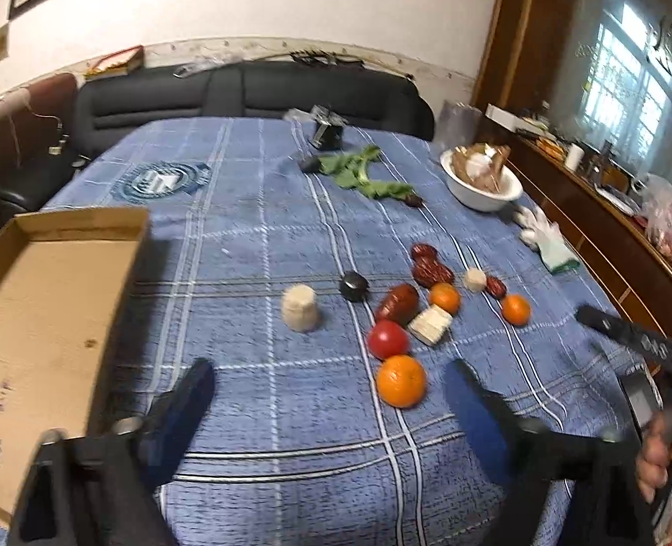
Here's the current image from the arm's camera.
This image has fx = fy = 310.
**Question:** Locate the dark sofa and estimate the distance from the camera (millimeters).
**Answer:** (252, 94), 1124 mm

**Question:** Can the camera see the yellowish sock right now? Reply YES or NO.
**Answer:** NO.

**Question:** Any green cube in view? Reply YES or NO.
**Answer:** NO.

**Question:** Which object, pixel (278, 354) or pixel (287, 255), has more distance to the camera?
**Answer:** pixel (287, 255)

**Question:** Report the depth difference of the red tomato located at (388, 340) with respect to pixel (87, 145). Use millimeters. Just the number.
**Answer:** -801

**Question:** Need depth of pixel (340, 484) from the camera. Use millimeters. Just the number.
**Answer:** 150

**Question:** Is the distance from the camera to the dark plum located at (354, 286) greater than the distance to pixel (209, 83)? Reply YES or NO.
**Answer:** NO.

